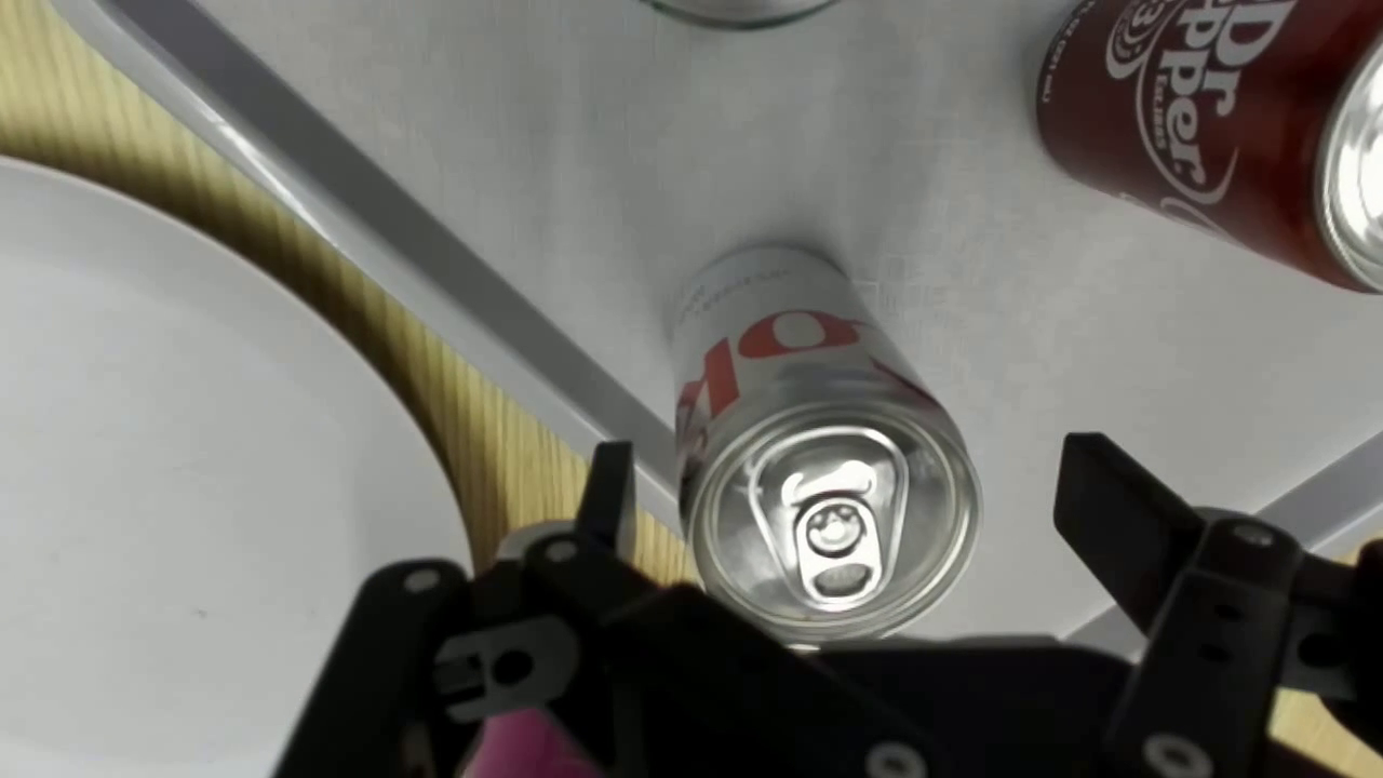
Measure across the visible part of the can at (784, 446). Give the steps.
Actual size ≈ 5.3 cm
Edges: (678, 461), (954, 424)
Size in the image = sqrt((954 - 678)^2 + (461 - 424)^2) = 278 px
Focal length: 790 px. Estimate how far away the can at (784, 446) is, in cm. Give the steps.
Depth = focal length * actual size / size in the image = 790 * 5.3 / 278 = 15.1 cm
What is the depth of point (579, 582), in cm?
10.9
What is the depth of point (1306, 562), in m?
0.119
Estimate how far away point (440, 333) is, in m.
0.215
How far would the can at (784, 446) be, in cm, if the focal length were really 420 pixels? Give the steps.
Depth = focal length * actual size / size in the image = 420 * 5.3 / 278 = 8.0 cm
